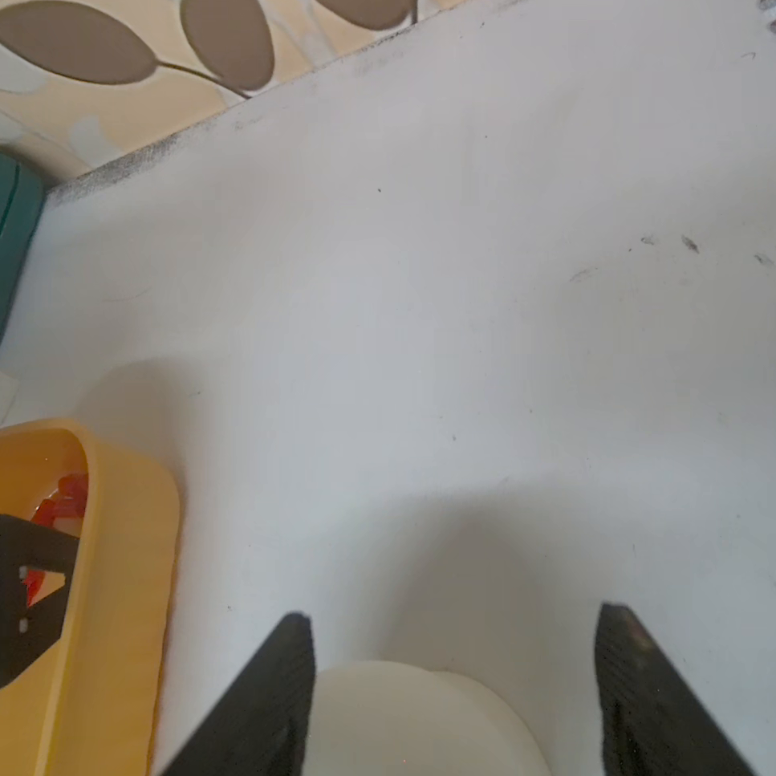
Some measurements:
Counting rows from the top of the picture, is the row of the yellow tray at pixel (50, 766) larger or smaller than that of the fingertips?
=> Larger
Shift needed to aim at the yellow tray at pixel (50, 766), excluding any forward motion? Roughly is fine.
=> Left 7 in / down 6 in
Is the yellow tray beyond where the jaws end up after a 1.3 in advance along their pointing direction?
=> Yes
